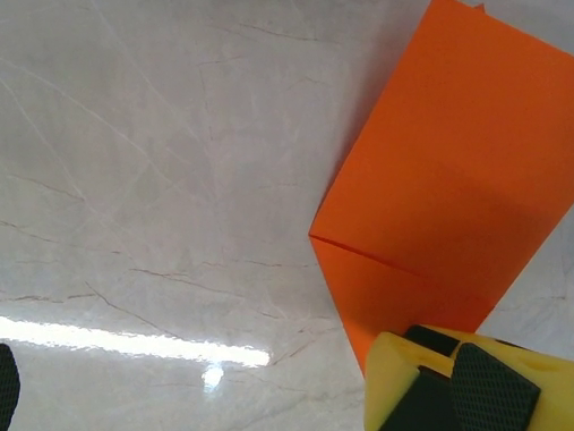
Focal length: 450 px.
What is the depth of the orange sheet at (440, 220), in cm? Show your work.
Actual span ≈ 16.2 cm
Edge pixels: (361, 367), (538, 41)
Apparent span = √((538 − 361)² + (367 − 41)²) = 371 px
Depth = focal length × actual span / apparent span = 450 × 16.2 / 371 = 19.6 cm
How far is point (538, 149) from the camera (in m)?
0.189
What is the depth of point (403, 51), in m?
0.180
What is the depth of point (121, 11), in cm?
14.4
